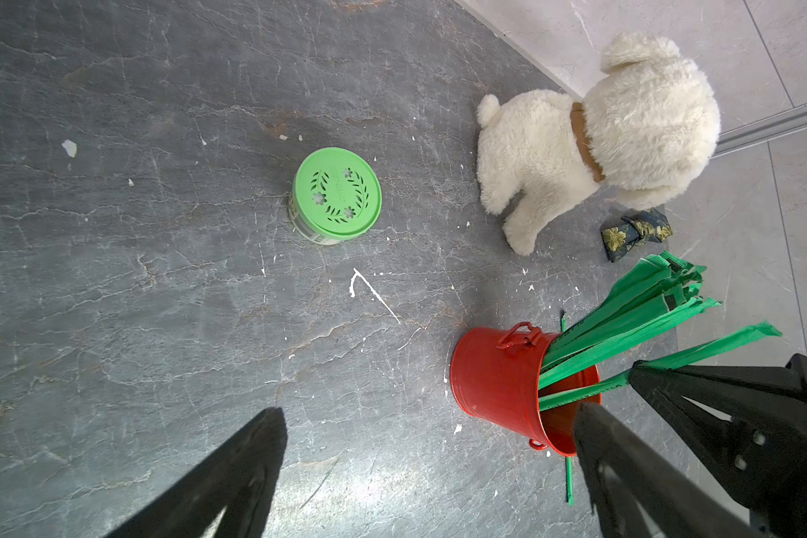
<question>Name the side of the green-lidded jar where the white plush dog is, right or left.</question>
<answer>right</answer>
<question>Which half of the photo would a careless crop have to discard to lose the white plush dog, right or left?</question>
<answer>right</answer>
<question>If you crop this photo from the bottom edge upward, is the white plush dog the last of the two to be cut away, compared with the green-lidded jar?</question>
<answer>yes</answer>
